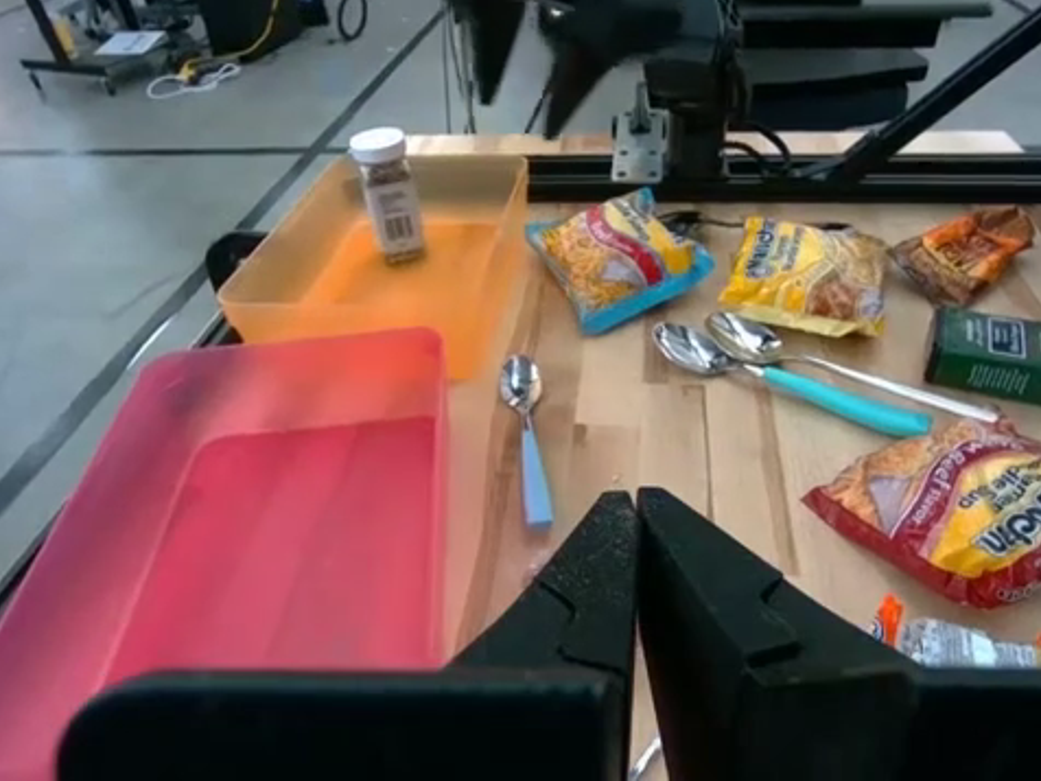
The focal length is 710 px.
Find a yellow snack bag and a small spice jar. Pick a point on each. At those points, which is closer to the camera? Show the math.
Yellow snack bag: pixel (805, 276), depth ≈ 52.9 cm
Small spice jar: pixel (377, 145), depth ≈ 58.3 cm
Comparison: 52.9 < 58.3
Closer to the camera: yellow snack bag
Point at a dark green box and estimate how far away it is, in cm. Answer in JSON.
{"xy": [1000, 355], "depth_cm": 45.7}
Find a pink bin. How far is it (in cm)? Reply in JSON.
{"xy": [241, 554], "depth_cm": 40.6}
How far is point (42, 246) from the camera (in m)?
2.704
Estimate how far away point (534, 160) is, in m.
0.758
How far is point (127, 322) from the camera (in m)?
2.296
